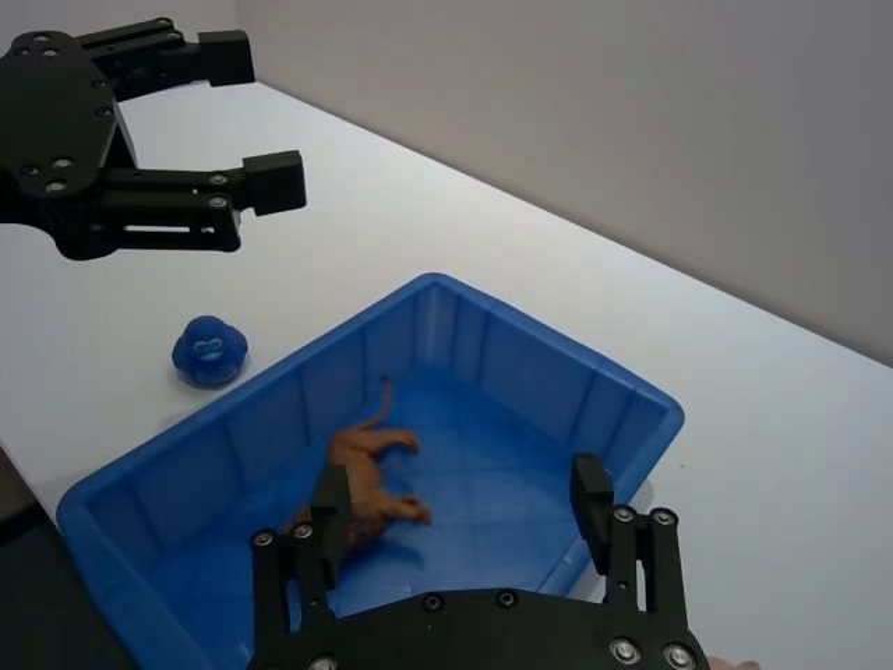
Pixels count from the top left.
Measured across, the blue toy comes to 0.04 metres.
